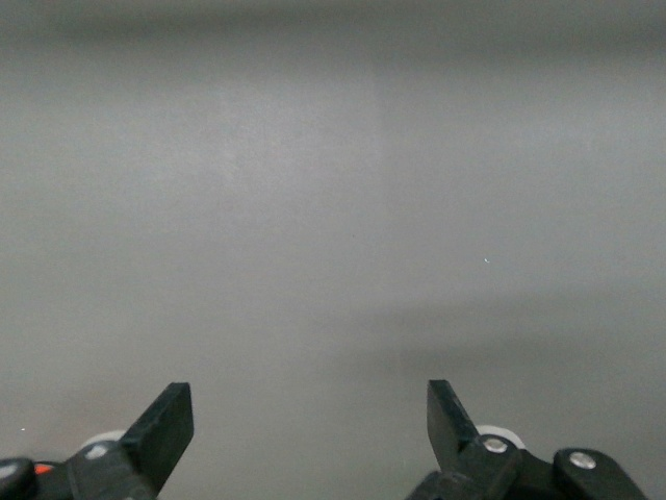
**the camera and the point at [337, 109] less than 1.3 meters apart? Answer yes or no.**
Yes

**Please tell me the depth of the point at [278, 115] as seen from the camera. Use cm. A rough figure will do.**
55 centimeters or so.

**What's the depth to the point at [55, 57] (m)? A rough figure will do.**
Its depth is about 0.54 meters.

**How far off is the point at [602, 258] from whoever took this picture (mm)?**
571 millimeters or so.

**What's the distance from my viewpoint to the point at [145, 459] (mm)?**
Roughly 116 millimeters.

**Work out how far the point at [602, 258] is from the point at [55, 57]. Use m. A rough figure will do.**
It's about 0.81 meters.

